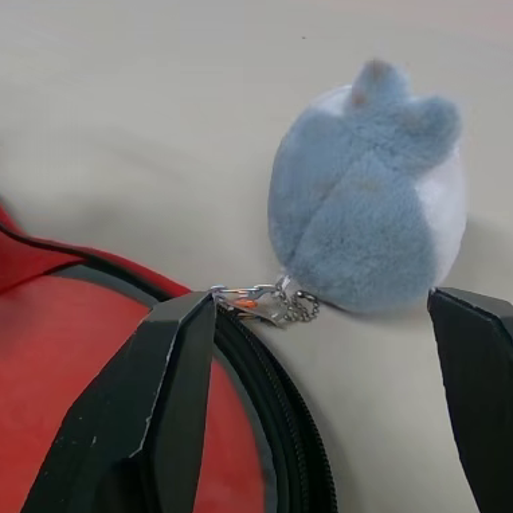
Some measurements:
A grasp on the blue fluffy charm requires a jaw opening of about 6 cm.
The camera is separated from the blue fluffy charm by 17 cm.
